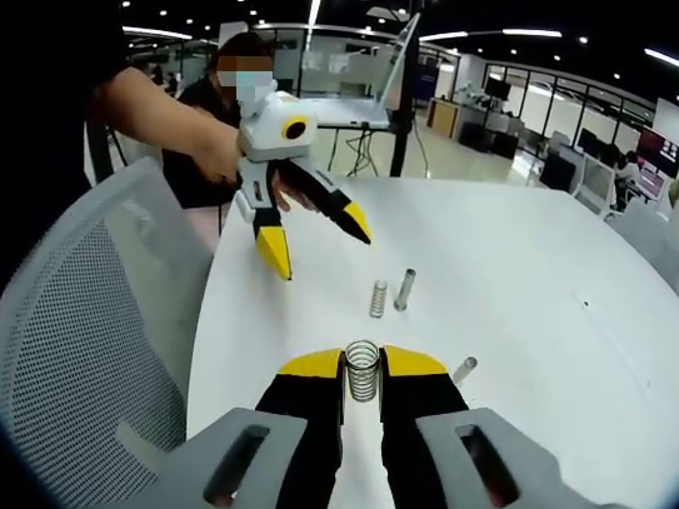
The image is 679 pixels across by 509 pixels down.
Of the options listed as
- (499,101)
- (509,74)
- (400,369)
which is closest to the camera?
(400,369)

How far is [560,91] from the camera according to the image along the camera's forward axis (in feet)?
10.571

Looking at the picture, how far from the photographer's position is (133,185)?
0.225 metres

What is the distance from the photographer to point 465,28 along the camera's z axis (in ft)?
11.447

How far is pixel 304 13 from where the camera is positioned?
12.304 ft

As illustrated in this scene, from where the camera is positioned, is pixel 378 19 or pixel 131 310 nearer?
pixel 131 310

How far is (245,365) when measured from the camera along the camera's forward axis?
236 millimetres

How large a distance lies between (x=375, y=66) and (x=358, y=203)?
5289 mm

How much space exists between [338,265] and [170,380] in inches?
10.25

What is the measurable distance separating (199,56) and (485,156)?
587.4cm

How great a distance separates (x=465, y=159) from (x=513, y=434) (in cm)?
432.8

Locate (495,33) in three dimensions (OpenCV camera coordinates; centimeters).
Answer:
(304.8, -431.5, 314.2)

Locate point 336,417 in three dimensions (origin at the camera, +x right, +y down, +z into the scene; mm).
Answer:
(-1, 48, 68)

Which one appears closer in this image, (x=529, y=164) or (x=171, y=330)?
(x=171, y=330)

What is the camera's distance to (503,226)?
496 millimetres

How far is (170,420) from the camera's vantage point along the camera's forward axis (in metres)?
0.183

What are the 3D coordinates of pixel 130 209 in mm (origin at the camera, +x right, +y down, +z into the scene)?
(-226, -43, 218)

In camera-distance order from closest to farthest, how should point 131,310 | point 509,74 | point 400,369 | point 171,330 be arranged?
point 400,369 < point 131,310 < point 171,330 < point 509,74

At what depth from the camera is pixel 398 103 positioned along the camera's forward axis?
618 mm

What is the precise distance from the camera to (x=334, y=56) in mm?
4271

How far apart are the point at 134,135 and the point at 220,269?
22.2 cm

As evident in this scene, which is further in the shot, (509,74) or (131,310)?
(509,74)

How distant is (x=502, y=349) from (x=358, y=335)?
17.6cm
